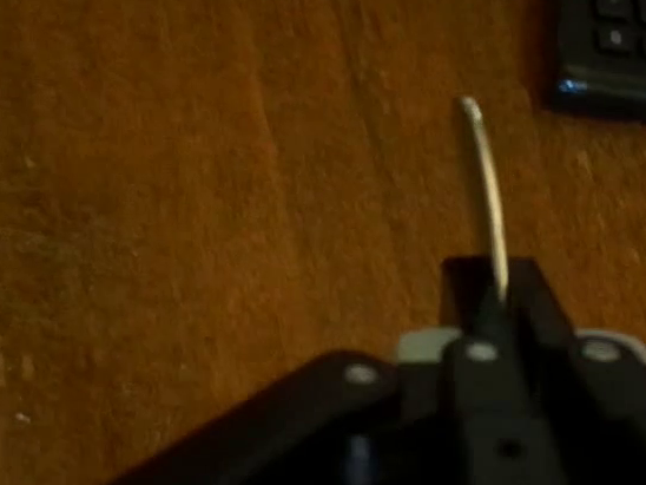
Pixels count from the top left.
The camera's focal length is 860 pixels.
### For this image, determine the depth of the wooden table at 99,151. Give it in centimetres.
31.3 centimetres

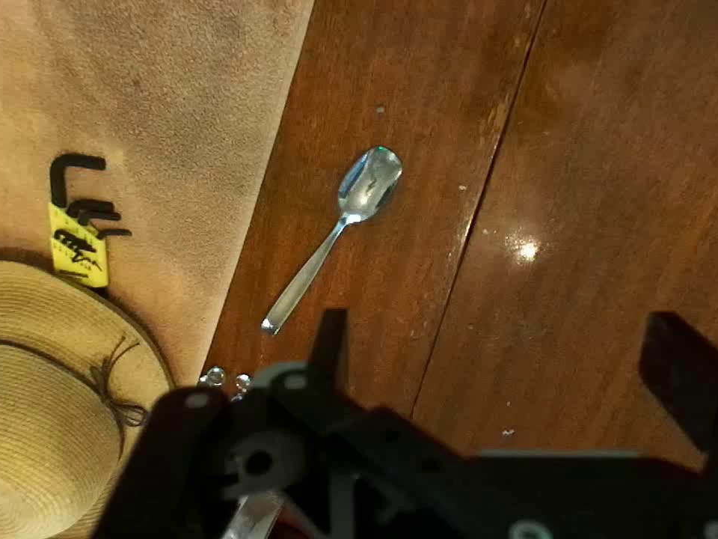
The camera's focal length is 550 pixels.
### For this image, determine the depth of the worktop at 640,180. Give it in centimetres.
39.3 centimetres

